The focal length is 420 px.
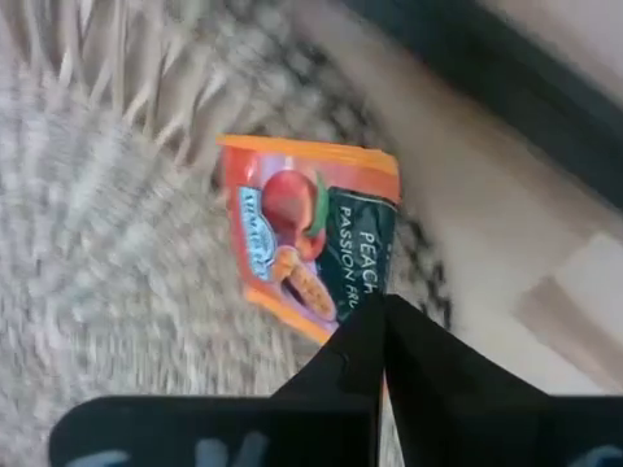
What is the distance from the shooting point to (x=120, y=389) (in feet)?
0.683

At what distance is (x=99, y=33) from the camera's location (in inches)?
5.59

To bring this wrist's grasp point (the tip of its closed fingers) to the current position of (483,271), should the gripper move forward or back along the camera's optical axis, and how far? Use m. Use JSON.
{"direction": "forward", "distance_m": 0.026}

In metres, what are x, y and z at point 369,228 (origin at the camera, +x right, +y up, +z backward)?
(0.018, 0.001, -0.127)

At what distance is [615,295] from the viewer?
4.87 inches

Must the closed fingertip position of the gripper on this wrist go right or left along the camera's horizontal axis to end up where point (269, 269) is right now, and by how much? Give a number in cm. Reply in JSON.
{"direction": "left", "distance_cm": 3.3}

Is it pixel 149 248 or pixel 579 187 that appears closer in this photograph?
pixel 579 187

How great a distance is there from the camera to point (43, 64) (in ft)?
0.505

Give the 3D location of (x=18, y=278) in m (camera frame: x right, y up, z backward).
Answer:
(-0.133, -0.020, -0.201)

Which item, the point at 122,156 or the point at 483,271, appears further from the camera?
the point at 122,156

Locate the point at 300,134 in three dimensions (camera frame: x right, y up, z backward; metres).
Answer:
(-0.003, 0.031, -0.132)

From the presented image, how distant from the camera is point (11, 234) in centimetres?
19.2

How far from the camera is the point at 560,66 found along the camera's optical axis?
0.100 m

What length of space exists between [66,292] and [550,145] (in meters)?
0.200

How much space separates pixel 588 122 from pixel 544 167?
18 mm

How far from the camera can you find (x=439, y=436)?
0.062m

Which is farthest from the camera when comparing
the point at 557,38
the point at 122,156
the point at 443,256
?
the point at 122,156

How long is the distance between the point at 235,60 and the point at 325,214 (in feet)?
0.178

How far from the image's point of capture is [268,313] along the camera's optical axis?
0.534ft

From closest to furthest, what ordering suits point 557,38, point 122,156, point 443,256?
1. point 557,38
2. point 443,256
3. point 122,156

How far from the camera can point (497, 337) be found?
0.141m

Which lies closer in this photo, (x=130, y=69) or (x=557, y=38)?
(x=557, y=38)

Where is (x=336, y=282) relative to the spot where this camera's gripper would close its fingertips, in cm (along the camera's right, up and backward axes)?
(-1.0, 0.4, -2.8)

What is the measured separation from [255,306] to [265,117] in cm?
7.2

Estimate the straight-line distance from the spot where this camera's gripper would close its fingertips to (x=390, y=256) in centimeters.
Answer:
3.4

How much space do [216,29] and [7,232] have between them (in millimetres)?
136
